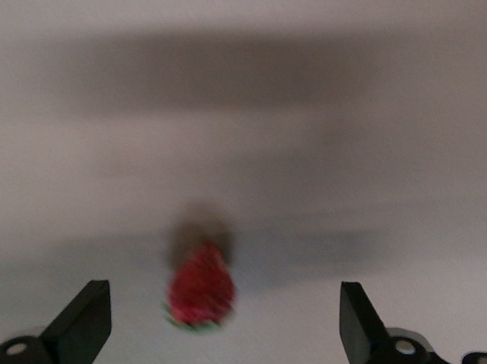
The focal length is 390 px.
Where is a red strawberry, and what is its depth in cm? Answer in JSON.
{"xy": [201, 291], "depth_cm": 16.6}
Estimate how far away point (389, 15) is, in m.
0.146
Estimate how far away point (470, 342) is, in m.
0.222
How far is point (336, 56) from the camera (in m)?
0.150
